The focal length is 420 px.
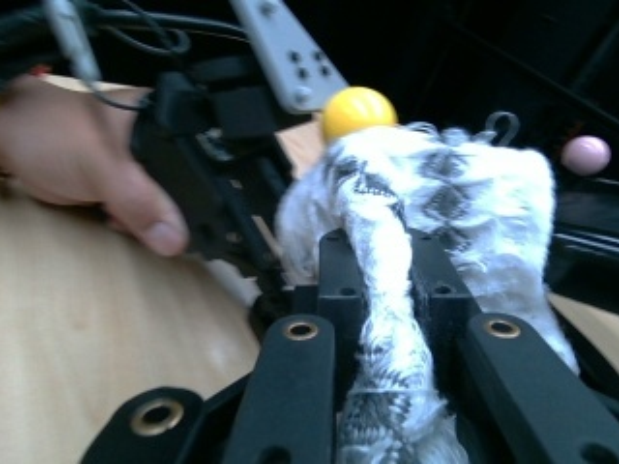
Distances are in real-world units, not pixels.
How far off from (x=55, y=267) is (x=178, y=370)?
87 millimetres

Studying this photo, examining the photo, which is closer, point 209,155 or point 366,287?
point 366,287

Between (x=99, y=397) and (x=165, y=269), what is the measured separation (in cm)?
8.3

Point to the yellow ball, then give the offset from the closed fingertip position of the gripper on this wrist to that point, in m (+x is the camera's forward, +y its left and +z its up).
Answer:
(356, 111), offset (0.049, -0.001, 0.053)

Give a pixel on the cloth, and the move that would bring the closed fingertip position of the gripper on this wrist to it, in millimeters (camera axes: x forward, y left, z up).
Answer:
(395, 279), offset (-27, 0, -3)

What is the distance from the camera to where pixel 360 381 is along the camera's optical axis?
0.074 meters

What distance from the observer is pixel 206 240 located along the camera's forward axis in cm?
19.5

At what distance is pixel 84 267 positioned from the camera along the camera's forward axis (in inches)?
9.25

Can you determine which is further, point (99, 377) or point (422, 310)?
point (99, 377)

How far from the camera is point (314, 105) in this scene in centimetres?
16.6

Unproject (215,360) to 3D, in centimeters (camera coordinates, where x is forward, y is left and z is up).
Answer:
(21.9, 4.7, -6.6)

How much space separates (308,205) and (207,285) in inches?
6.02

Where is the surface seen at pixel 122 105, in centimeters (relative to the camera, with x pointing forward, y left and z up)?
(18.4, 7.9, 5.4)

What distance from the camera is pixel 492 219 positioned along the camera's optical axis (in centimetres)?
10.3

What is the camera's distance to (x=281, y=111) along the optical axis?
0.563 feet

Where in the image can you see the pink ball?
(585, 155)

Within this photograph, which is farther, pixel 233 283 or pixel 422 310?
pixel 233 283

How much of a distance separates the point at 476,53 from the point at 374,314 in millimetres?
1398

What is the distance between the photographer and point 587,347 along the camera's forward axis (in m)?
0.341

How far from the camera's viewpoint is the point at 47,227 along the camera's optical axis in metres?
0.247
